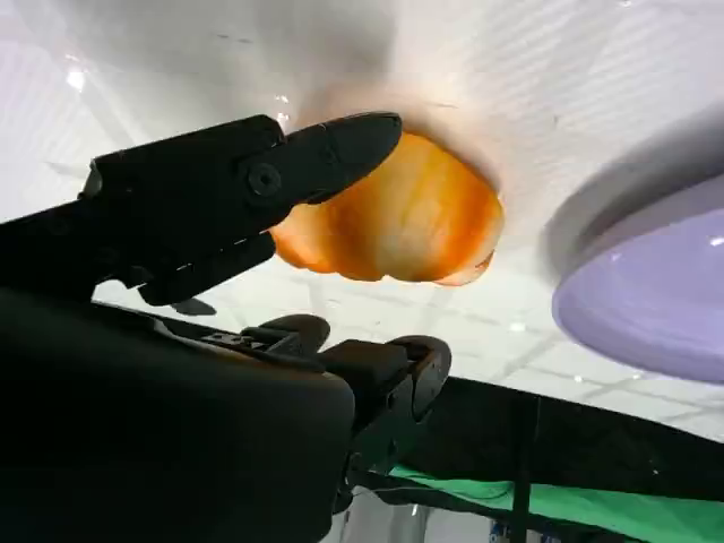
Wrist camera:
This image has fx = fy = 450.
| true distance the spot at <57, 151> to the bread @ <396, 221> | 194 millimetres |
